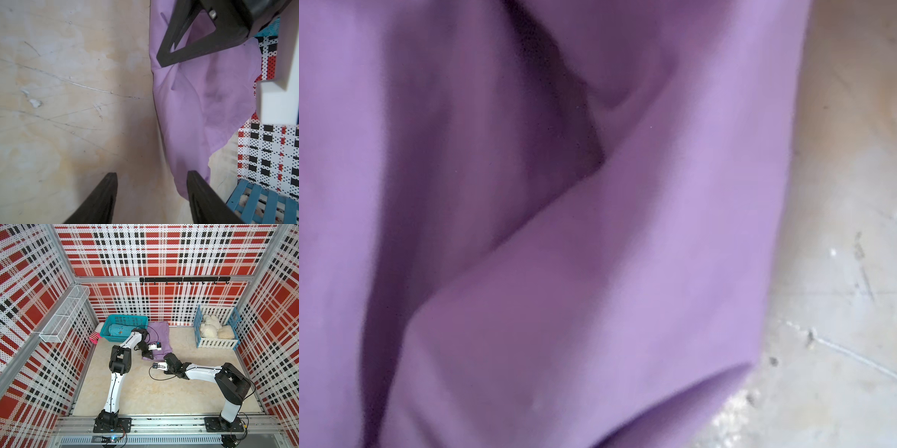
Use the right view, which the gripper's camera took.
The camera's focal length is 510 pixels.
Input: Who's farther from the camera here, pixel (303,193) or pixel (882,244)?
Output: pixel (882,244)
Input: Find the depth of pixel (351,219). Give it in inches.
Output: 3.3
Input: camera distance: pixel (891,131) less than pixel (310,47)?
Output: No
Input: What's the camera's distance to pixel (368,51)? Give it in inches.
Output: 3.3
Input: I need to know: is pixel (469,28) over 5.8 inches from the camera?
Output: No
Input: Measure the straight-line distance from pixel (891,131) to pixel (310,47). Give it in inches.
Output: 5.2
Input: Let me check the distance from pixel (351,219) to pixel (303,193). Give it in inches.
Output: 0.3
